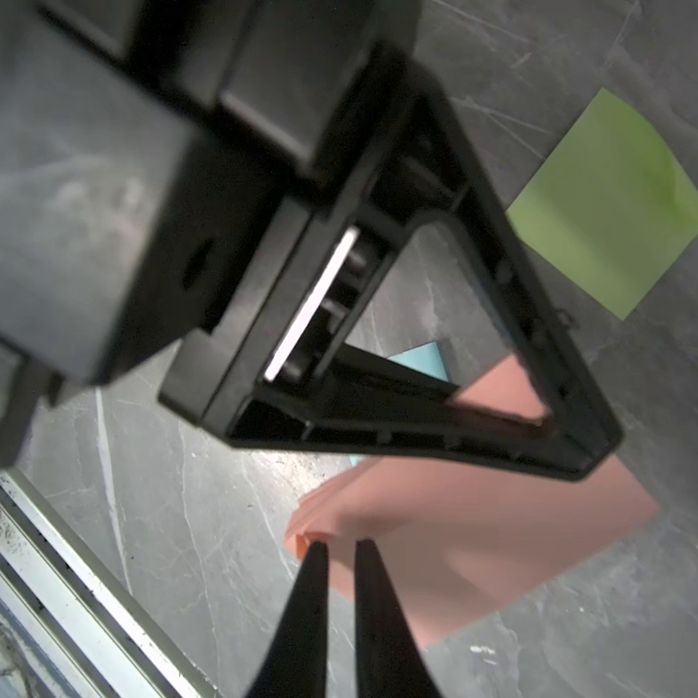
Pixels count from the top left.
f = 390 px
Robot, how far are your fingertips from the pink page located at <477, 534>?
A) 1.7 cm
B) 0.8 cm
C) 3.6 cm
C)
